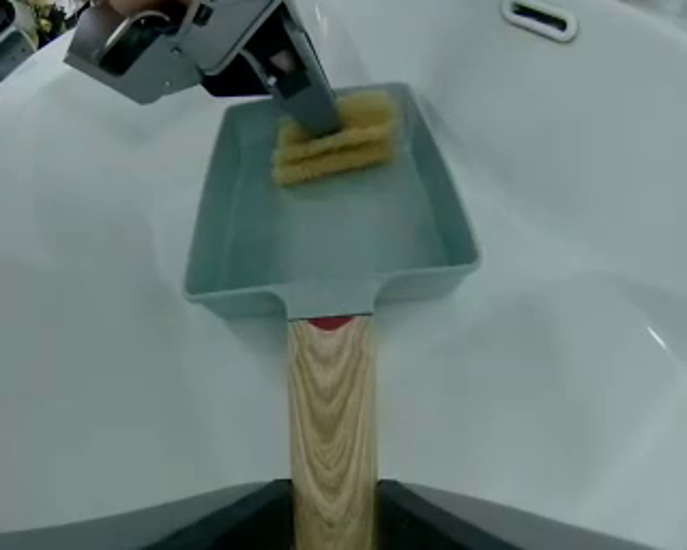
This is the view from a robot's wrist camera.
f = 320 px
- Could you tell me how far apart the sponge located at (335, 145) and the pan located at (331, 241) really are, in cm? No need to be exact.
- Just about 8 centimeters.
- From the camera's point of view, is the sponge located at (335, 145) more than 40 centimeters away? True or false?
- False.
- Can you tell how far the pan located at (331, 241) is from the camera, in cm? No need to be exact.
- I'd say 22 centimeters.
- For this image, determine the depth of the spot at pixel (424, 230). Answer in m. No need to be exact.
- 0.21 meters, roughly.
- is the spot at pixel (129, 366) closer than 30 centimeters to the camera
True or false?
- True.
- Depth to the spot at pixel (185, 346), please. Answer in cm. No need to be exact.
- I'd estimate 18 centimeters.
